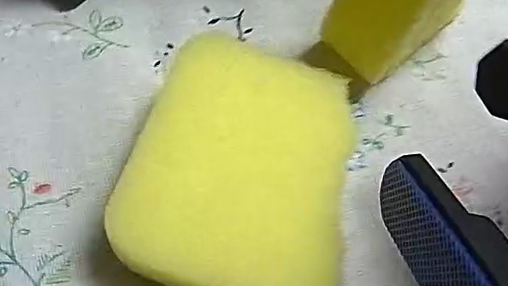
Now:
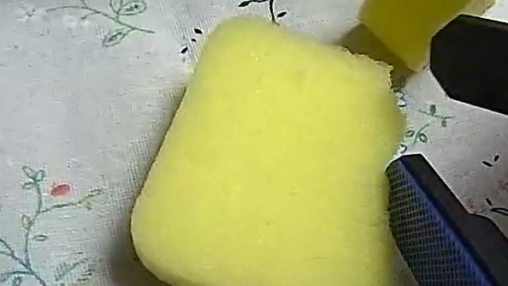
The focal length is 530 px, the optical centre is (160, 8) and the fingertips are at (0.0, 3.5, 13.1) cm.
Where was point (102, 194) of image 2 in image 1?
[79, 193]
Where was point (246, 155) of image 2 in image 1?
[212, 159]
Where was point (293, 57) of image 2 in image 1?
[256, 70]
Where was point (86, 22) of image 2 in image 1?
[68, 37]
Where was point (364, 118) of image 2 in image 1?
[322, 126]
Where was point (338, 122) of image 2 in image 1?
[297, 129]
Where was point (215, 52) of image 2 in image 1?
[185, 65]
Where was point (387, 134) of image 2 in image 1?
[343, 141]
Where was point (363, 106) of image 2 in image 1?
[321, 115]
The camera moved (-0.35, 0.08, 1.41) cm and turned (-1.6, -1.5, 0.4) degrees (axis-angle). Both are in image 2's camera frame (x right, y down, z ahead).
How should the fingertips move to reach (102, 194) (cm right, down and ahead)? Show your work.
In image 1: (79, 193)
Lens distortion: too large to triangulate
Estimated depth ≈ 12.5 cm
Right of the camera ≈ -1.5 cm
Down from the camera ≈ 4.6 cm
From the fingertips = (right, down, depth) − fingertips = (-1.5, 4.6, 12.5) − (0.0, 3.5, 13.1) = (-1.5, 1.1, -0.6) cm
Is that point where the fingertips would close? yes
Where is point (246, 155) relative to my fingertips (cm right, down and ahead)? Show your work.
In image 1: (212, 159)
Lens distortion: too large to triangulate
Estimated depth ≈ 10.6 cm
Right of the camera = (x − centre x) × depth ÷ focal length = (246 − 160) × 10.6 ÷ 530 = 1.7 cm
Down from the camera = (y − centre y) × depth ÷ focal length = (155 − 8) × 10.6 ÷ 530 = 2.9 cm
From the fingertips = (right, down, depth) − fingertips = (1.7, 2.9, 10.6) − (0.0, 3.5, 13.1) = (1.7, -0.6, -2.5) cm
Is that point where the fingertips would close? maybe
